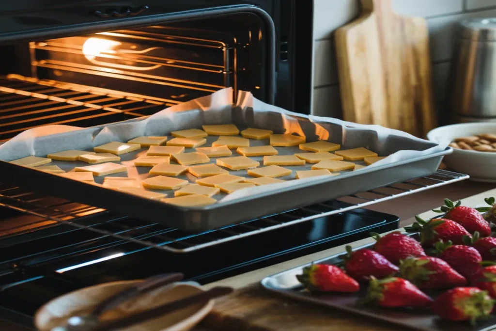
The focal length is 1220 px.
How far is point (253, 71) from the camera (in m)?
1.216
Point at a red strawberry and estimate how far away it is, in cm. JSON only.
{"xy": [395, 293], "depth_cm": 91.8}
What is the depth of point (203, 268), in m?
1.028
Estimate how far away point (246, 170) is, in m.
1.147
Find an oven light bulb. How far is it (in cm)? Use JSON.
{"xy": [97, 47], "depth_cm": 129.4}
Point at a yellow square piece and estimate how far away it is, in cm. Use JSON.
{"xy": [190, 200], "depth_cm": 102.8}
